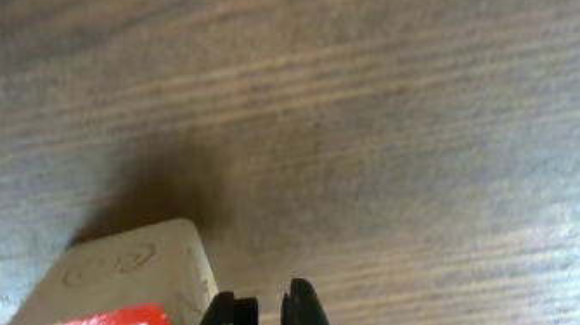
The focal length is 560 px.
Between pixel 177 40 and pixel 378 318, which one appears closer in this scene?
pixel 177 40

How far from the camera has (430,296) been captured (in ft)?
0.401

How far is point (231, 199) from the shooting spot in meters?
0.114

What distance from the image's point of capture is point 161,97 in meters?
0.107

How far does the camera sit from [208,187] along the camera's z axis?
0.113 metres

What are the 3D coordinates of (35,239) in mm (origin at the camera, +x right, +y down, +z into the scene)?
(-54, 16, 117)

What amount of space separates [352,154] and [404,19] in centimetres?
2.7

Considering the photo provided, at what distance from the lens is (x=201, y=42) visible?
103 mm

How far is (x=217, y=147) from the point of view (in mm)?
110

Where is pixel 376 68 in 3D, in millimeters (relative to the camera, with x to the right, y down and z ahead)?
(16, -18, 105)

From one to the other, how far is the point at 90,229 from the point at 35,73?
34 millimetres

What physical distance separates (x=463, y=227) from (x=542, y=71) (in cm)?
3.4

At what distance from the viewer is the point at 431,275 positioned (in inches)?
4.74

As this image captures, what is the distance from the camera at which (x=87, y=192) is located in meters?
0.113

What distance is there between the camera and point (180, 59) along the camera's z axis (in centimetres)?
10.4

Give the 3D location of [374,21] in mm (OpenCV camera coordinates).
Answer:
(15, -26, 102)

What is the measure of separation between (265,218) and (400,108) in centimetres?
3.5

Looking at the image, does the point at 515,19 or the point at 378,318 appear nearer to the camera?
the point at 515,19

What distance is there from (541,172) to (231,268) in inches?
2.55
